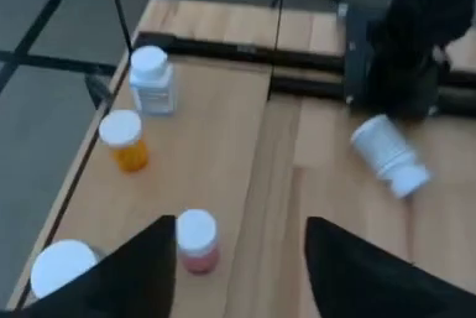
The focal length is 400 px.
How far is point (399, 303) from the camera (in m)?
0.063
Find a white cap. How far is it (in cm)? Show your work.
Location: (66, 259)
Endpoints: (30, 282), (88, 246)
Span in pixels = √((88 − 30)² + (282 − 246)²) = 68 px
Actual span ≈ 4.7 cm
Distance from the camera = focal length × actual span ÷ span in pixels = 400 × 4.7 ÷ 68 = 27.6 cm
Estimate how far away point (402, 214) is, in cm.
47.4
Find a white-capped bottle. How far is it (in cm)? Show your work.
Location: (151, 79)
Endpoints: (153, 46), (153, 114)
Span in pixels = 114 − 46 = 68 px
Actual span ≈ 8.4 cm
Distance from the camera = focal length × actual span ÷ span in pixels = 400 × 8.4 ÷ 68 = 49.4 cm
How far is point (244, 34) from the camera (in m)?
0.652
